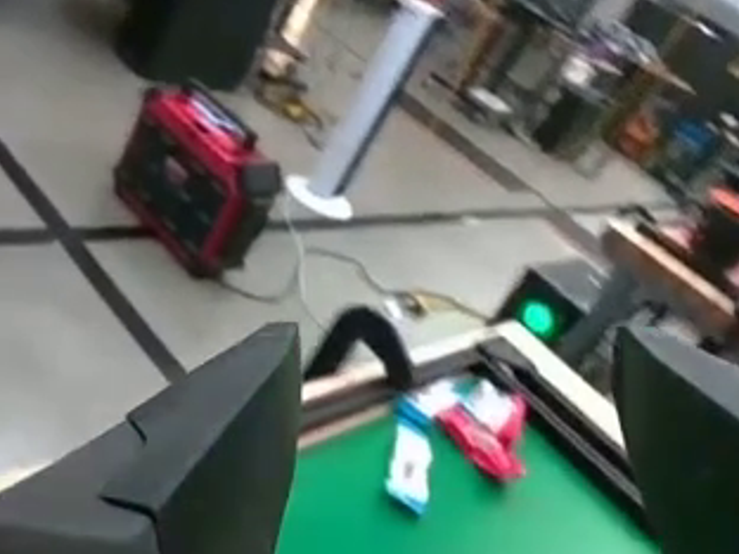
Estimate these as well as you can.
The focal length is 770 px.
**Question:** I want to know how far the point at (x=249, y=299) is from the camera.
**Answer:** 2.42 meters.

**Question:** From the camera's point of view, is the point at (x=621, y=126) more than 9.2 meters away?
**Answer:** No.

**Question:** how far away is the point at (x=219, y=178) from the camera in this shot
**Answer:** 2.22 meters.

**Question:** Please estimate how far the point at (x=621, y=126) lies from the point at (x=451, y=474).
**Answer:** 5.26 meters.

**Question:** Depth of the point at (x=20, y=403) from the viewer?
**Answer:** 1.65 meters.

